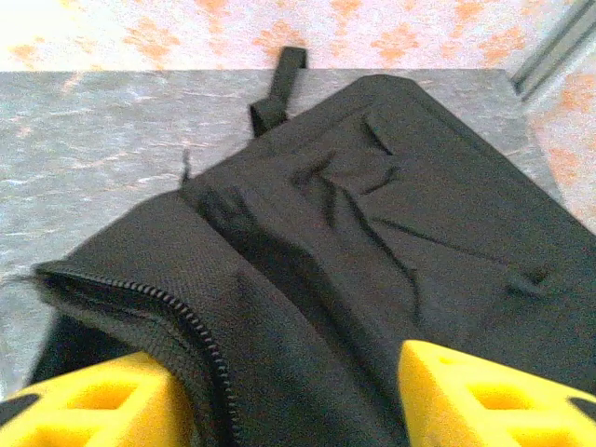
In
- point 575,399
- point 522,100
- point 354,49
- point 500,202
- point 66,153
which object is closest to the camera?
point 575,399

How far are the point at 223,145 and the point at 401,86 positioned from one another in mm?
194

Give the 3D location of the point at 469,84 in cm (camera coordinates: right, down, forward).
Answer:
(22.3, -18.0, 47.9)

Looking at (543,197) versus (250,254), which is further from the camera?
(543,197)

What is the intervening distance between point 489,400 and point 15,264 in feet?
1.28

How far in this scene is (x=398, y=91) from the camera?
332 millimetres

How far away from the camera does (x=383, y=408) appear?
0.730 feet

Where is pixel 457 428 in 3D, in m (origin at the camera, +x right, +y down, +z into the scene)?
(0.028, 0.037, 0.065)

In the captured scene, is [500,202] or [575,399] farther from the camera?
[500,202]

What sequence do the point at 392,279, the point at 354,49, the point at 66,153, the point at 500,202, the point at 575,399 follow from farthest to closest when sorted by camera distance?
the point at 354,49 > the point at 66,153 > the point at 500,202 > the point at 392,279 > the point at 575,399

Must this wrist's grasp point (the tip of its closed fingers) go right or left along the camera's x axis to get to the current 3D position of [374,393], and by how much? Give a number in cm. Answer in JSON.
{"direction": "right", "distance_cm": 4.5}

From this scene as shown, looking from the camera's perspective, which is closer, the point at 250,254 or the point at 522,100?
the point at 250,254

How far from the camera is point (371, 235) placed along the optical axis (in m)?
0.26

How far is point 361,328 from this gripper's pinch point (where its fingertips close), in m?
0.14

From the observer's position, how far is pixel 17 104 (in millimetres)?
392

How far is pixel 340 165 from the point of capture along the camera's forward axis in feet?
0.96

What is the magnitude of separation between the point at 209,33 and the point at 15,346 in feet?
1.17

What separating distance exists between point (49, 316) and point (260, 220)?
0.704 ft

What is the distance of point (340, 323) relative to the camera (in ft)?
0.77

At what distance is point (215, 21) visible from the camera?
0.39m

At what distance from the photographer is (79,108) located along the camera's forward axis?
398 mm

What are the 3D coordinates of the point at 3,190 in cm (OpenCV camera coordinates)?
(-29.1, -2.9, 35.1)

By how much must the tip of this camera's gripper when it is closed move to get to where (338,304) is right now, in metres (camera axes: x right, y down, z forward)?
(0.023, 0.019, 0.140)

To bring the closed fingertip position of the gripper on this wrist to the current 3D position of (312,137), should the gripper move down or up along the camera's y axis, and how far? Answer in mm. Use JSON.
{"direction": "up", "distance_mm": 106}

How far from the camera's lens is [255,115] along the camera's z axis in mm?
365

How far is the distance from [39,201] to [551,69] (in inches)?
23.90

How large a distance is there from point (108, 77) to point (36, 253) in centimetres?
21.7
